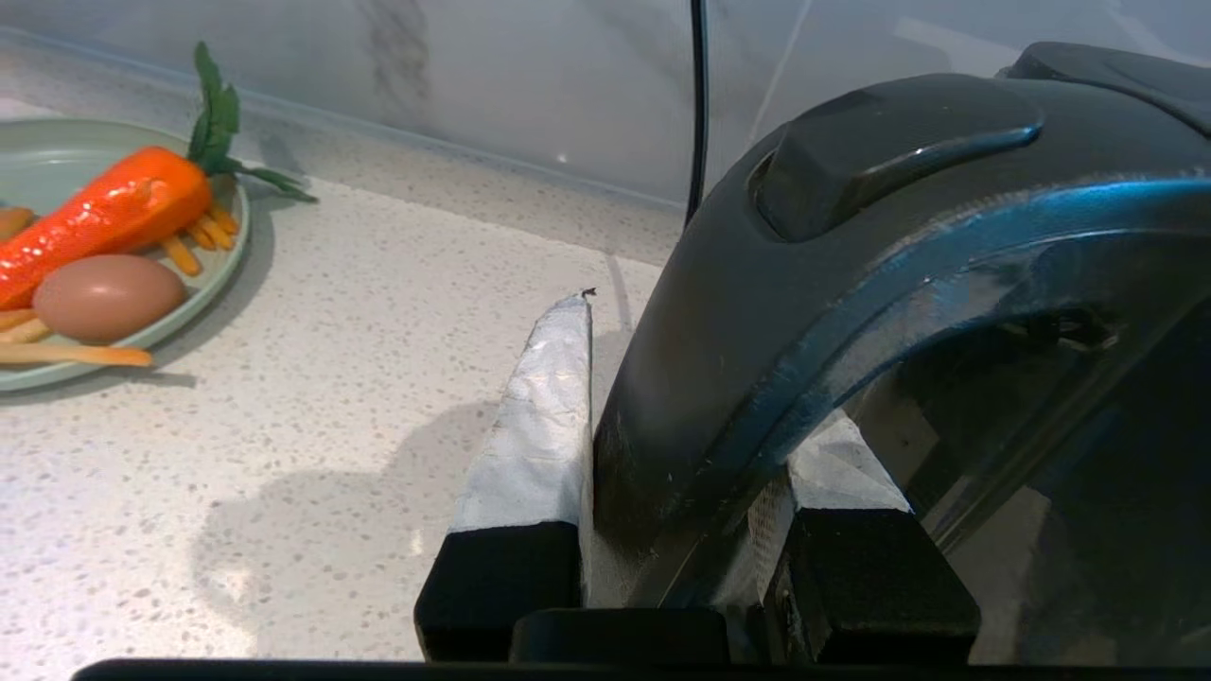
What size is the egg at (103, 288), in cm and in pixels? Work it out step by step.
Actual size ~ 4.2 cm
Opposite edges: (88, 257), (127, 335)
Size in pixels = sqrt((127 - 88)**2 + (335 - 257)**2) = 87 px
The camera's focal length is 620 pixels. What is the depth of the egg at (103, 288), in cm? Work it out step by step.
Distance = focal length * actual size / size in pixels = 620 * 4.2 / 87 = 29.9 cm
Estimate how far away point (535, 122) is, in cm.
38.2
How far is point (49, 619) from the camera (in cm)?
23.5
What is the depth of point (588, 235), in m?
0.424
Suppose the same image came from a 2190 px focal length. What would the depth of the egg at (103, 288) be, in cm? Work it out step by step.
Distance = focal length * actual size / size in pixels = 2190 * 4.2 / 87 = 105.7 cm
